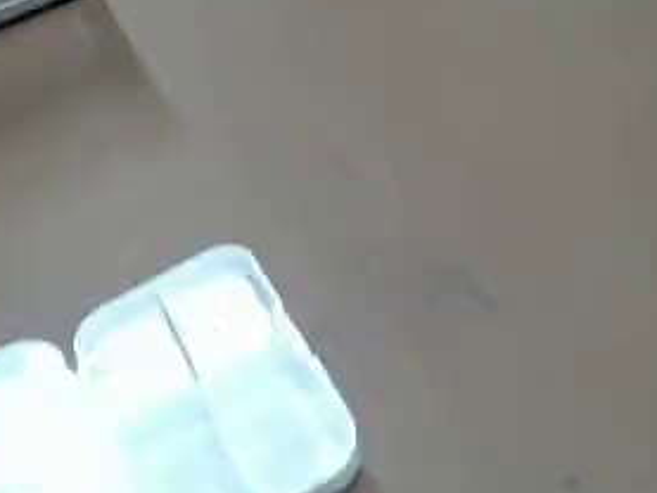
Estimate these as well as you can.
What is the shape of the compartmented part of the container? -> It is roughly rectangular with rounded corners.
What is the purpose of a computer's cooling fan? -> A cooling fan moves air to carry heat away from the computer's components.
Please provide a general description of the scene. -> A white container lies open on a plain brownish surface, with its interior brightly lit and divided into sections. Most of the surface is bare, and the edge of another object appears in the upper left corner. The image is somewhat blurry.
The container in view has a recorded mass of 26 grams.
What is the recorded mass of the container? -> The recorded mass of the container is 26 grams.
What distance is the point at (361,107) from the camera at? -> 42.9 cm
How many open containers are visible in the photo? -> There is one open container visible.
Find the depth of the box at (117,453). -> 29.9 cm
